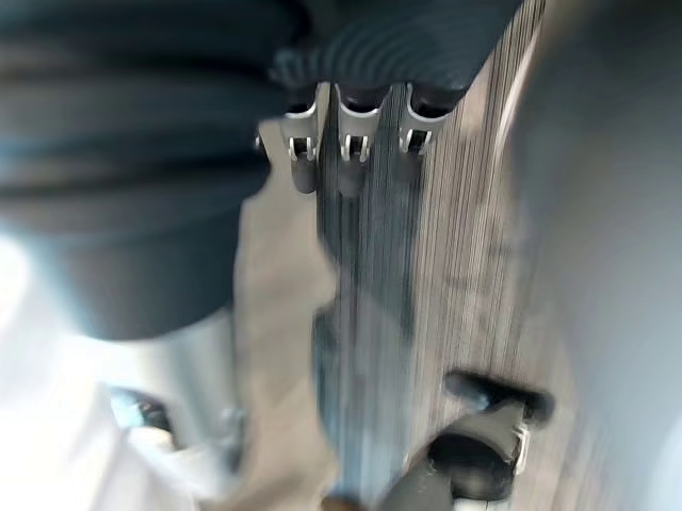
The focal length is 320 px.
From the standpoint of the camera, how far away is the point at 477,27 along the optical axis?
63mm

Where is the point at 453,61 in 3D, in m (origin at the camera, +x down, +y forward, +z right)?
(-0.043, 0.067, 0.025)

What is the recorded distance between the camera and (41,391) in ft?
0.519

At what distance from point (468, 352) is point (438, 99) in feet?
1.980

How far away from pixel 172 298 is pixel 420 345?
664mm

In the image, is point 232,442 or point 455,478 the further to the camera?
point 455,478

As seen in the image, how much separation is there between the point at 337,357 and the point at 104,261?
0.752m

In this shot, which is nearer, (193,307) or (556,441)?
(193,307)

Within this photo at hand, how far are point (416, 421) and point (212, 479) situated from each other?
2.286 feet

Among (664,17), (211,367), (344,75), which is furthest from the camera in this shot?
(664,17)

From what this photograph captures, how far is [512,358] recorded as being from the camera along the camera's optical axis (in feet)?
1.940

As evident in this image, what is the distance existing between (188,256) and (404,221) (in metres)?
0.598

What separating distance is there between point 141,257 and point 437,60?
73mm

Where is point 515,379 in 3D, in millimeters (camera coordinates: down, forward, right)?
(212, 595, 337)

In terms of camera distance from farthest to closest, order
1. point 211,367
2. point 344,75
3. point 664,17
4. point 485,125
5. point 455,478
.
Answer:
point 485,125, point 455,478, point 664,17, point 211,367, point 344,75

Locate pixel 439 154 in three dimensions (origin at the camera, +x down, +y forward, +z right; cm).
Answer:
(-20.1, 57.9, 19.1)

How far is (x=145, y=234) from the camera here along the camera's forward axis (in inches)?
2.39

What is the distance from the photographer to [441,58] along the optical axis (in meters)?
0.066

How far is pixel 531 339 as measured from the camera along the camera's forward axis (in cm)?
56.9

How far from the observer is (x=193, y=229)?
66mm

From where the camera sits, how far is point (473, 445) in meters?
0.346

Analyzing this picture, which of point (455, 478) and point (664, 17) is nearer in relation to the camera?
point (664, 17)

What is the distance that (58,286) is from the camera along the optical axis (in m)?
0.081
